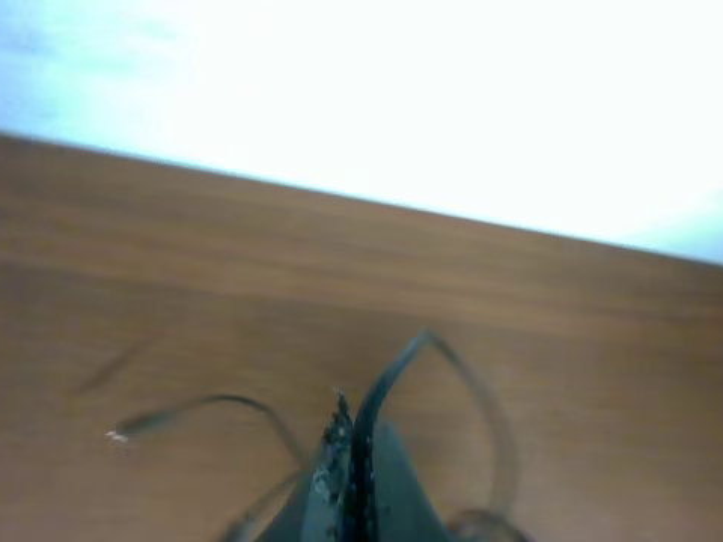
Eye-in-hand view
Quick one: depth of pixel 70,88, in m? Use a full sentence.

In this image, the depth of pixel 70,88 is roughly 0.476 metres.

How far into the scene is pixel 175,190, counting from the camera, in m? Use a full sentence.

Seen from the camera, pixel 175,190 lies at a depth of 0.548 metres.

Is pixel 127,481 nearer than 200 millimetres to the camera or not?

no

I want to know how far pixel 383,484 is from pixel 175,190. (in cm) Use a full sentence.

A string stretched from pixel 383,484 to pixel 175,190 would measure 53.7 centimetres.

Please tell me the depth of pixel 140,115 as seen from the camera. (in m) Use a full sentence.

The z-distance from the camera to pixel 140,115 is 0.505 metres.

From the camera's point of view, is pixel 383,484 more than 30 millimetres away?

yes

